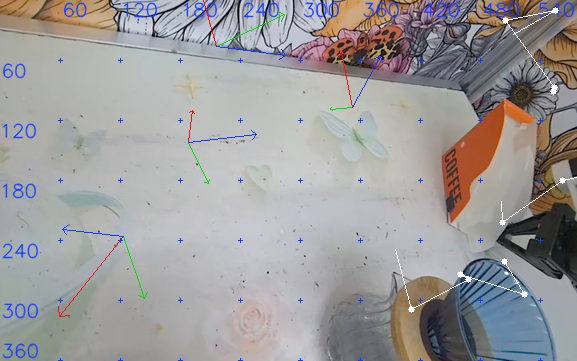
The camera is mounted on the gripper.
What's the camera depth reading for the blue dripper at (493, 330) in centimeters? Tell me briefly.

Approximately 34.0 cm.

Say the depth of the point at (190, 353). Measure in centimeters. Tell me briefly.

33.9 cm or so.

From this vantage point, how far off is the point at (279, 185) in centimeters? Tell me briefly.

Close to 47.5 cm.

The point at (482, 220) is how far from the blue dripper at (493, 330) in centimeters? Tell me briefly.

I get 26.1 cm.

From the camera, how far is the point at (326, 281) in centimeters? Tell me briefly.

It's roughly 44.2 cm from the lens.

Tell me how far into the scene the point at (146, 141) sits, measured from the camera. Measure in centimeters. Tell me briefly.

About 41.9 cm from the camera.

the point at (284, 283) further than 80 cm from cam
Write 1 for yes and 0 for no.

0

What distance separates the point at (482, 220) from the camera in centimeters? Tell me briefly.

Maybe 57.1 cm.

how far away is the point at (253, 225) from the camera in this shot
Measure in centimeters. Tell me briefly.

43.1 cm.

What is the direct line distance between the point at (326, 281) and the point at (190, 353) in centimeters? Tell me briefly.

approx 16.8 cm

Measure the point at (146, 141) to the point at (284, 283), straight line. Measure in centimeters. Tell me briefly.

Straight line: 20.5 cm.

